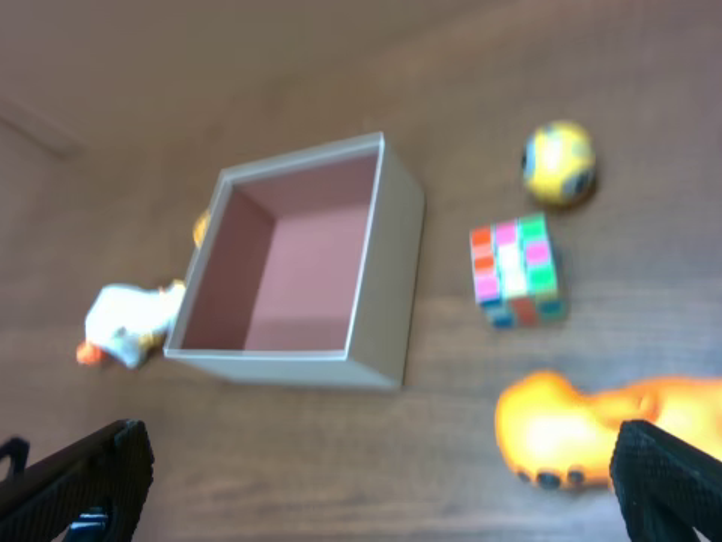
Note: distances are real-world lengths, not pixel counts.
Pixel [257, 428] lies at a distance from pixel [291, 413] of about 38 millimetres.
Between pixel [282, 444] and pixel [415, 109], the one closer to the camera is pixel [282, 444].
In camera coordinates, pixel [464, 468] has a depth of 352 millimetres.
The range from the camera to pixel [282, 131] is 657 millimetres.
The distance of pixel [282, 131] from pixel [464, 468] is about 485 millimetres.
From the viewpoint of this photo, pixel [248, 324] is 526 millimetres away.
The estimated depth of pixel [257, 428] from the camera is 459 millimetres.
In camera coordinates, pixel [291, 413] has a depth of 448 millimetres.
